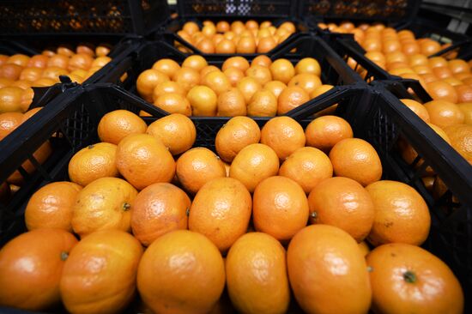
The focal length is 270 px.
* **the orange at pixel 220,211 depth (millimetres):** 265
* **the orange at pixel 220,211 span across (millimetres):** 68
